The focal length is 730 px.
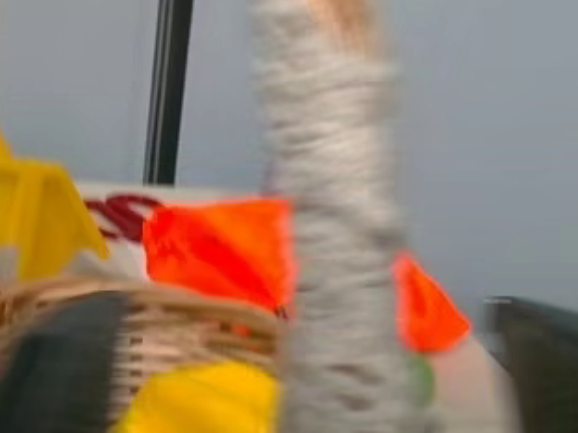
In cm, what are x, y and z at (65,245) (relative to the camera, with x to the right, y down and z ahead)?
(-13.2, 1.7, 42.3)

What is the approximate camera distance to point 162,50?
836 mm

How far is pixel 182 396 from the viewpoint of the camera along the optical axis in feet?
0.71

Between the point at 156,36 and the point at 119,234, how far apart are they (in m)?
0.35

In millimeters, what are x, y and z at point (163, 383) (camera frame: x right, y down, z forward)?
(-39, 52, 222)

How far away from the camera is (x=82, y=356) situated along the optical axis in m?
0.08

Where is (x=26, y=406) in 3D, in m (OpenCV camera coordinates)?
(-0.025, 0.018, 0.068)

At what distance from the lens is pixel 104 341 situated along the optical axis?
0.273 ft

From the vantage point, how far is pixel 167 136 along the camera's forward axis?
33.63 inches

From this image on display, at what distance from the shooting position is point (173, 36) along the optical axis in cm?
83.1

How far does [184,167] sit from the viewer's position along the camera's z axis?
0.90 m

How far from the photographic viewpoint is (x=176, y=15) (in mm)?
829

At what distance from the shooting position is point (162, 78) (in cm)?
84.1
